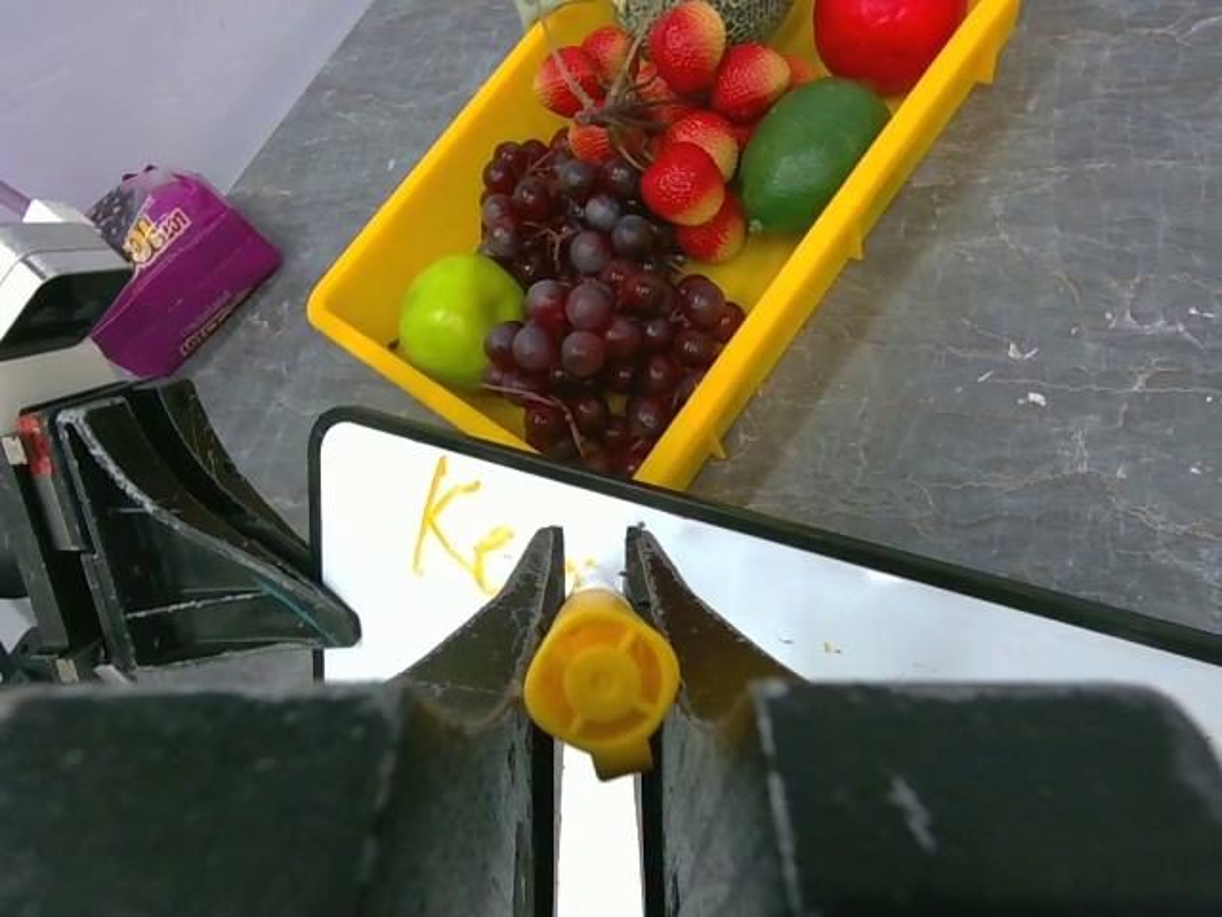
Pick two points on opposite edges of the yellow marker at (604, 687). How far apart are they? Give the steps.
Physical span ≈ 1.5 cm
Endpoints: (560, 739), (654, 630)
Span in pixels = √((654 − 560)² + (739 − 630)²) = 144 px
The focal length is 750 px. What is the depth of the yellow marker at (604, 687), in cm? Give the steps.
Depth = focal length × physical span / span in pixels = 750 × 1.5 / 144 = 7.8 cm
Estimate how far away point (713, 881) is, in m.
0.06
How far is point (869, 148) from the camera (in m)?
0.35
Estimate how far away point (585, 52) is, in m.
0.41
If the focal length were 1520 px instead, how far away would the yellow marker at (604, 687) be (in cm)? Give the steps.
Depth = focal length × physical span / span in pixels = 1520 × 1.5 / 144 = 15.8 cm
